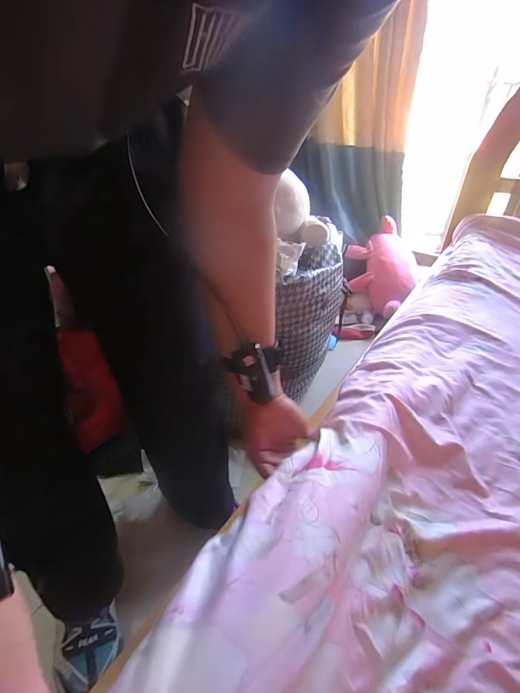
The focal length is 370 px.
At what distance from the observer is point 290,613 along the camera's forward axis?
28.9 cm

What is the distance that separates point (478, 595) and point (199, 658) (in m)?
0.397

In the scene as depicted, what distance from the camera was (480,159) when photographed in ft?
4.294

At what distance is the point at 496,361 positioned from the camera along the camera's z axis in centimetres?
83.8

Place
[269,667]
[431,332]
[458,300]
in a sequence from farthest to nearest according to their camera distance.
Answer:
[458,300] > [431,332] > [269,667]

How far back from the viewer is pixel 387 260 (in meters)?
1.591

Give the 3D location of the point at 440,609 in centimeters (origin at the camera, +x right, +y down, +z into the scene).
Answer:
(22.1, 32.3, 45.2)

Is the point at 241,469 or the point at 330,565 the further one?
the point at 241,469

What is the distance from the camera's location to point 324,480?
0.418 meters

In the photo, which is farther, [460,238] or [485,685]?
[460,238]

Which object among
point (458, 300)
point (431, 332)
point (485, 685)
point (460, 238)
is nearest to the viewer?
point (485, 685)

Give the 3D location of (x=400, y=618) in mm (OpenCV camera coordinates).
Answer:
(164, 316, 428)

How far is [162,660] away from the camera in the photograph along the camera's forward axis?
239 mm

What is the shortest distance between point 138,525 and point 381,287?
4.182 feet

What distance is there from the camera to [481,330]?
2.986 feet

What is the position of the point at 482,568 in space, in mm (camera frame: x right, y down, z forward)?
(297, 296, 492)

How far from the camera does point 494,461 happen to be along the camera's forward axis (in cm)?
62.5

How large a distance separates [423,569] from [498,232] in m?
1.327

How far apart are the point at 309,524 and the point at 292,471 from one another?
0.262 feet

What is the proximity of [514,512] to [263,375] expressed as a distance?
449mm

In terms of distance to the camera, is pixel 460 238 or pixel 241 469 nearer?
pixel 241 469

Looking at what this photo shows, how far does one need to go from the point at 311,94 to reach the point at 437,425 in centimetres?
56.4

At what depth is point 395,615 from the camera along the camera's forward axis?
0.426 meters
